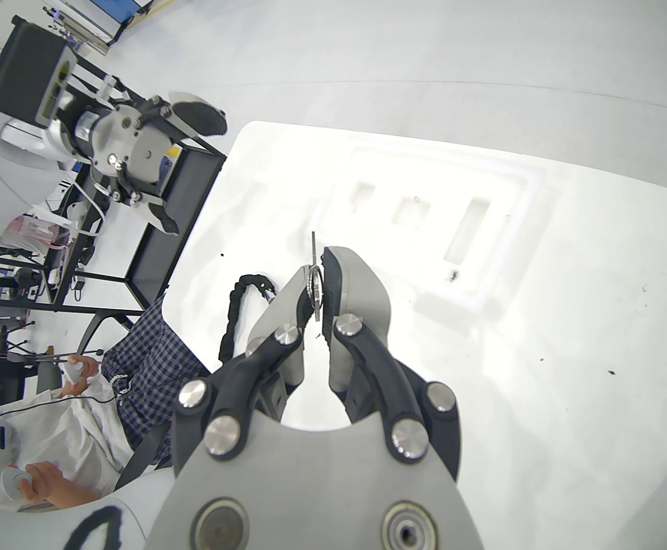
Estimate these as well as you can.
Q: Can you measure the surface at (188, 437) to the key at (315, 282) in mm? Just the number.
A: 70
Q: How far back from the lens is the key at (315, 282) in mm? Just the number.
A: 113
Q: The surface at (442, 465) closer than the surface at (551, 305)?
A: yes
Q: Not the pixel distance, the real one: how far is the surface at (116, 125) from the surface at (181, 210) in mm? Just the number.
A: 994
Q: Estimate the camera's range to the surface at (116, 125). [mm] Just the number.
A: 240
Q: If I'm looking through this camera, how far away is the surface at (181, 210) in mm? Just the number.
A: 1122
